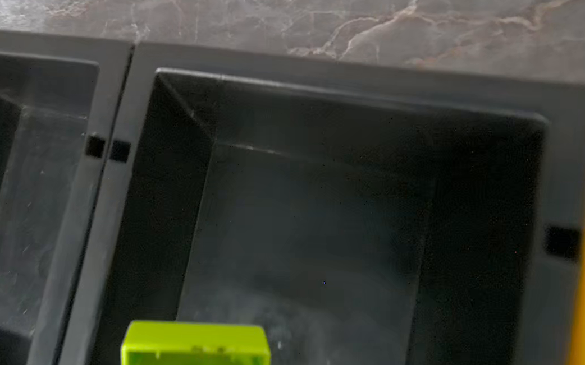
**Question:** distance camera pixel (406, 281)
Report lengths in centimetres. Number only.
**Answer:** 17.1

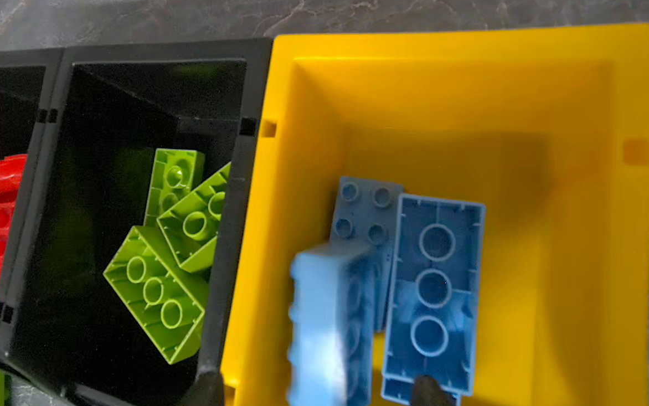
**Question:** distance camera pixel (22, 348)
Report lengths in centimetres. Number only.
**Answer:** 17.3

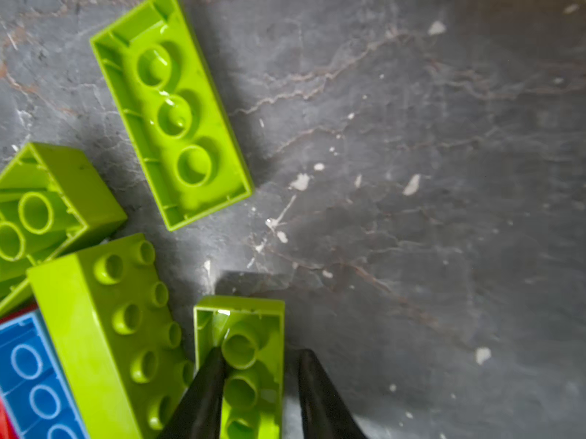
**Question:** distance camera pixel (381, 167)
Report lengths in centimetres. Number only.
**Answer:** 8.8

